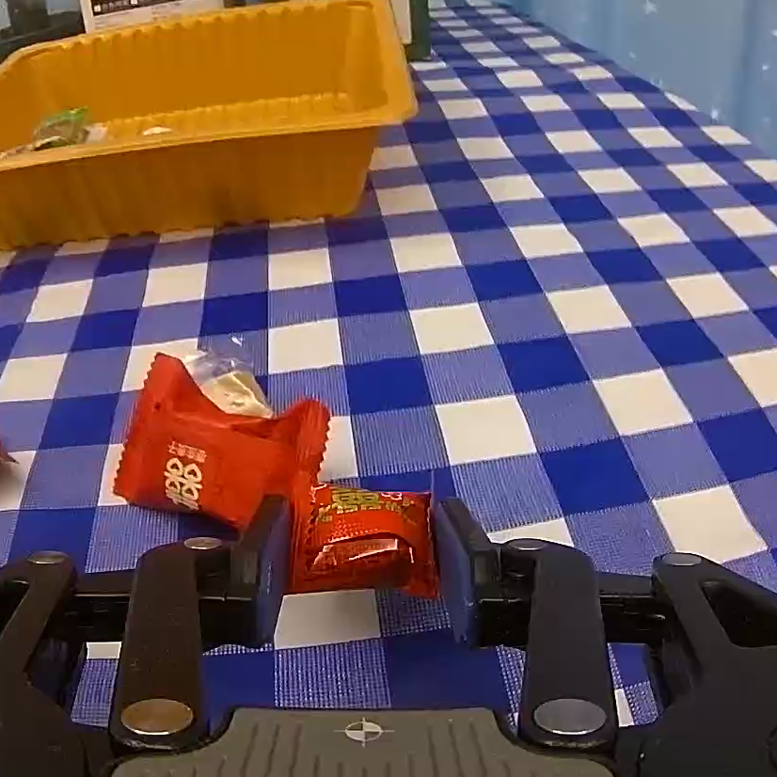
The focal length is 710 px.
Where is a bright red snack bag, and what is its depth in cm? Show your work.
Pixel: (351, 537)
Edge pixels: (362, 588), (366, 490)
Span in pixels = √((366 − 362)² + (588 − 490)²) = 98 px
Actual span ≈ 2.0 cm
Distance = focal length × actual span ÷ span in pixels = 710 × 2.0 ÷ 98 = 14.5 cm
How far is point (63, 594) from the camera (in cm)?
7.7
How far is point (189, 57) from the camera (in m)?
0.45
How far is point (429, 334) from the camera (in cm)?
26.5
